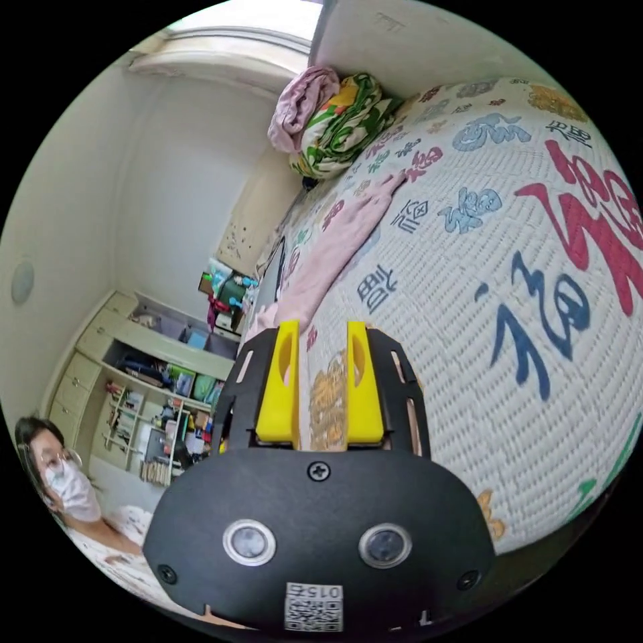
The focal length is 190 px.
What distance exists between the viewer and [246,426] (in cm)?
6.0

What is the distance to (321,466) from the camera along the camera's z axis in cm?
4.6

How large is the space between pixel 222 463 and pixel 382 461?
0.048m

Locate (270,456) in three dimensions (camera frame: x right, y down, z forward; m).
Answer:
(-0.015, 0.038, 0.047)

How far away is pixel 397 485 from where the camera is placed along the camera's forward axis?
3.9 centimetres

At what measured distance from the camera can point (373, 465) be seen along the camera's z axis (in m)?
0.045

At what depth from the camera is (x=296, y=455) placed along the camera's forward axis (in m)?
0.048

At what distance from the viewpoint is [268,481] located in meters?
0.041

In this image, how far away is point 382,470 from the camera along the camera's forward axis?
4.3cm

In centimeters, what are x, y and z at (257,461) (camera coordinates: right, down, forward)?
(-1.9, 4.0, 4.6)

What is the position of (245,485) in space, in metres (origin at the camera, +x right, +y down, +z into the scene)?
(-0.022, 0.045, 0.039)

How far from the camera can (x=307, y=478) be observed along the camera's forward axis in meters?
0.042

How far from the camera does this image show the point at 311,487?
1.59 inches
